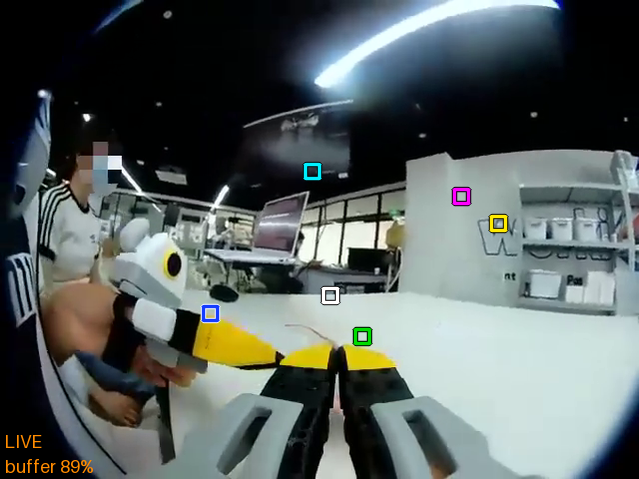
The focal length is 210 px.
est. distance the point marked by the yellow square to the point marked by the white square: 247 cm.
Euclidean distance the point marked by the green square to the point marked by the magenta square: 284 cm.
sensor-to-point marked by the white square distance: 85 cm.
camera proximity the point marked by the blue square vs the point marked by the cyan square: The point marked by the blue square.
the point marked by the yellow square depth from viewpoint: 204 cm.
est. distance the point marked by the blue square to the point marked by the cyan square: 57 cm.
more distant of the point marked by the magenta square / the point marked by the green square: The point marked by the magenta square.
